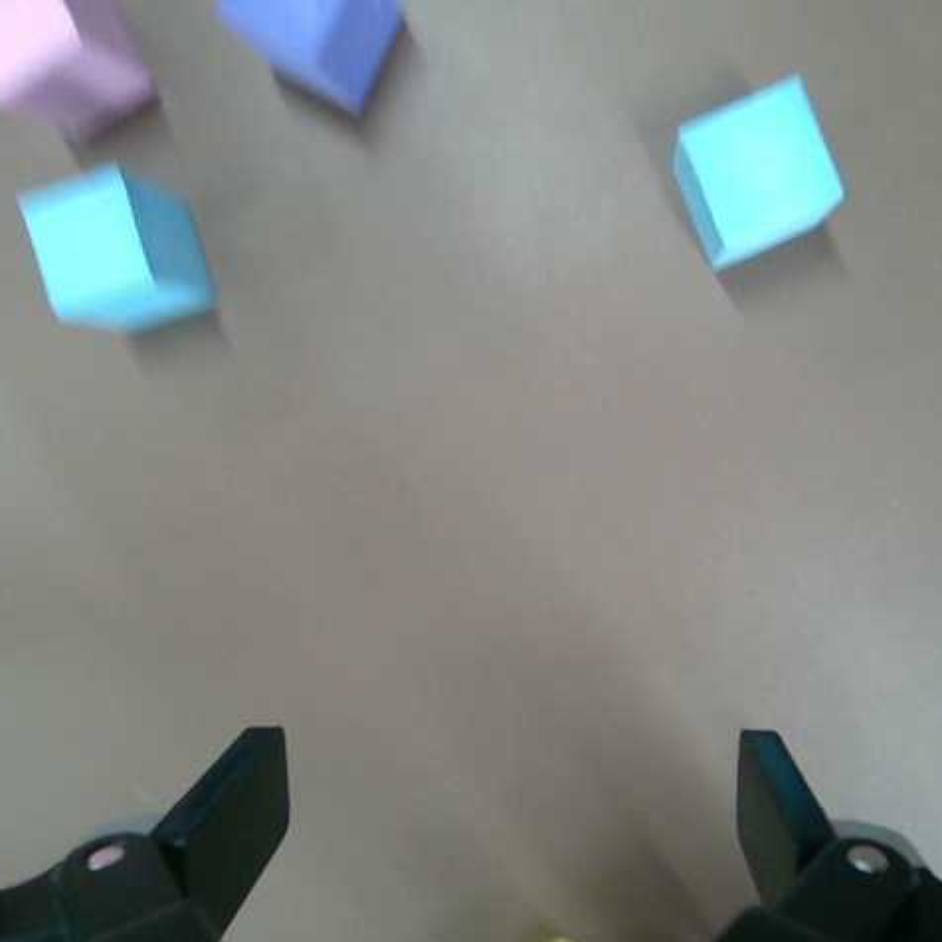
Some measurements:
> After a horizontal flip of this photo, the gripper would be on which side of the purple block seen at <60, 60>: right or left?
left
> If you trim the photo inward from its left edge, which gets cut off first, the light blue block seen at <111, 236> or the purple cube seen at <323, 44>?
the light blue block
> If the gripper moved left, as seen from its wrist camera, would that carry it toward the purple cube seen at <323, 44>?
yes
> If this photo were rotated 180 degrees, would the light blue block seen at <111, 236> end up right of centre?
yes
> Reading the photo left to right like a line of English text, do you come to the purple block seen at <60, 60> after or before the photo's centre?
before
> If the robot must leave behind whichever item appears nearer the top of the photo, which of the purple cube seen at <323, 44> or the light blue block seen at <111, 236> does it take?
the light blue block
